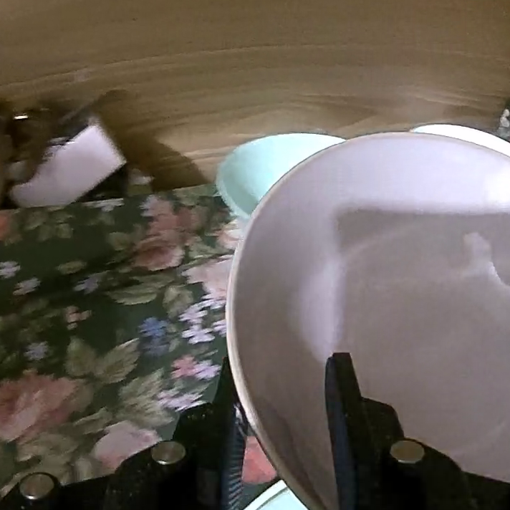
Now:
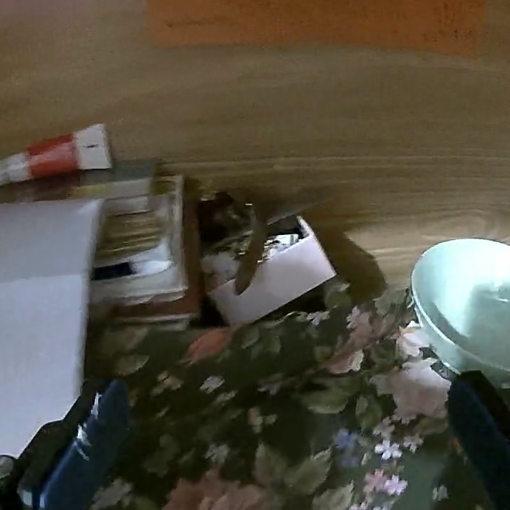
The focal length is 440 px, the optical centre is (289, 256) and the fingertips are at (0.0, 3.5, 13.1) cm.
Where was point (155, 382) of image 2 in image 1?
out of view
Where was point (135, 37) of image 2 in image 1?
out of view
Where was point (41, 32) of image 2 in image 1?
out of view
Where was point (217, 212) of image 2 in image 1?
[23, 123]
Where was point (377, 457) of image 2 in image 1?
[185, 343]
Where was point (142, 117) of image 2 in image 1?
out of view
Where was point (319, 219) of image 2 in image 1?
[127, 126]
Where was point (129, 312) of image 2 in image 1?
out of view
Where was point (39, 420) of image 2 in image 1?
out of view
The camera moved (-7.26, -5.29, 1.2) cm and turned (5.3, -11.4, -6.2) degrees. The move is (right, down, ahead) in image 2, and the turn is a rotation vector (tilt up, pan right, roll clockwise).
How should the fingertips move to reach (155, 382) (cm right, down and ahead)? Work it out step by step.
Match in image 1: out of view, so can't triangulate
Depth by eye ≈ 19.9 cm
Right of the camera ≈ -6.5 cm
Down from the camera ≈ 6.1 cm
From the fingertips = (right, down, depth) - fingertips = (-6.5, 6.1, 19.9) - (0.0, 3.5, 13.1) = (-6.5, 2.6, 6.8) cm
Is that point where the fingertips would close? no
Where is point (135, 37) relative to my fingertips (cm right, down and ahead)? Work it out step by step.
Match in image 1: out of view, so can't triangulate
Depth by eye ≈ 21.7 cm
Right of the camera ≈ -8.8 cm
Down from the camera ≈ -12.4 cm
From the fingertips = (right, down, depth) - fingertips = (-8.8, -12.4, 21.7) - (0.0, 3.5, 13.1) = (-8.8, -15.9, 8.6) cm
Is that point where the fingertips would close? no
